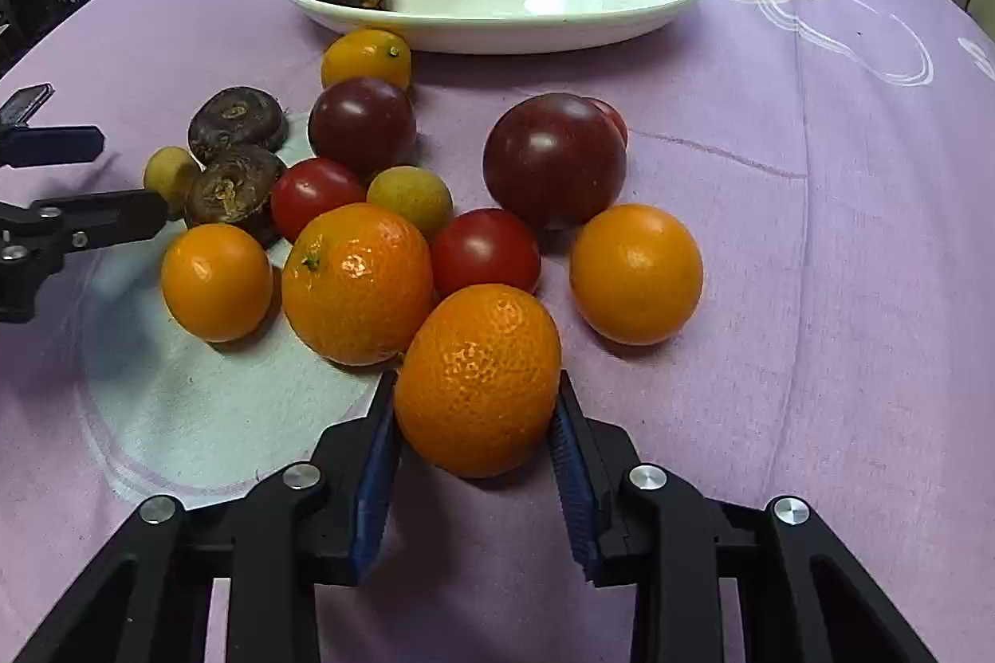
teleop here, will the large orange at (475,392) fit between the pads at 2.1 inches open?
Answer:
yes
Which has more distance from the camera: the cherry tomato at (312,187) or the yellow fruit at (360,54)? Answer in a sentence.
Answer:
The yellow fruit is further away.
